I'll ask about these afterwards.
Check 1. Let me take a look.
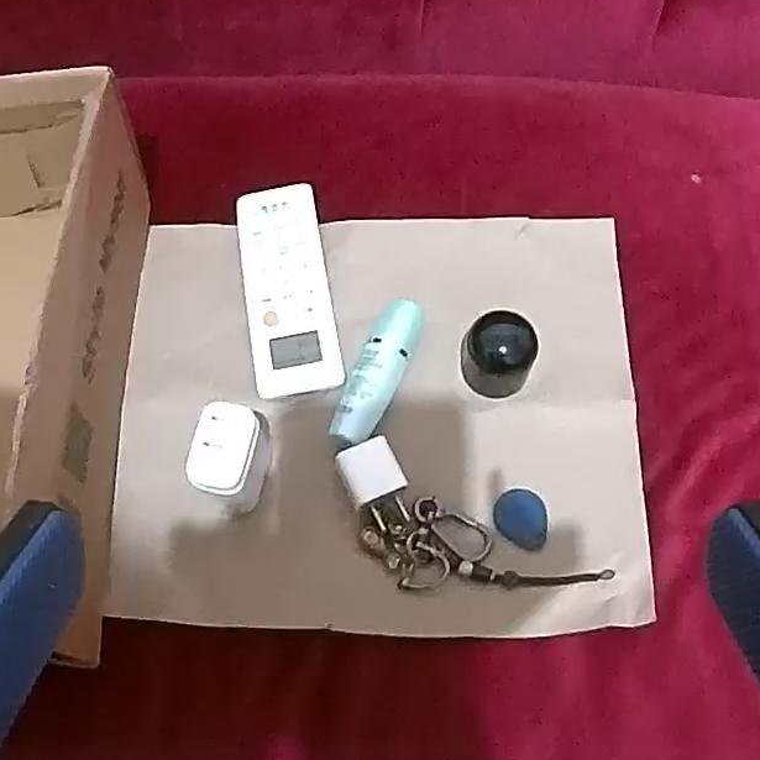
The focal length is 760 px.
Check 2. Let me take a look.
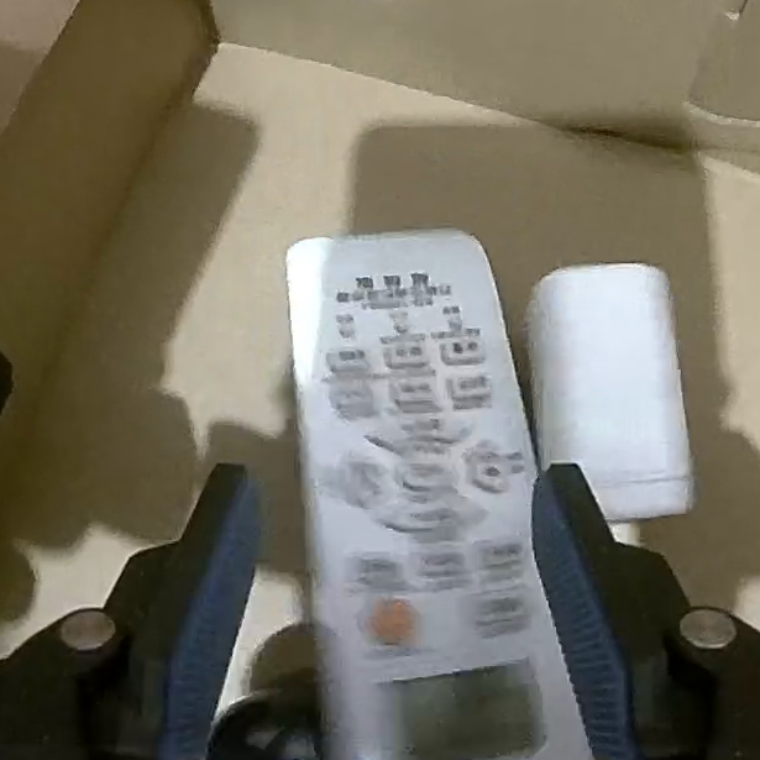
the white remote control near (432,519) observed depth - 14 cm
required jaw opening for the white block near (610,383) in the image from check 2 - 3 cm
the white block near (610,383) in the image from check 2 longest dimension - 5 cm
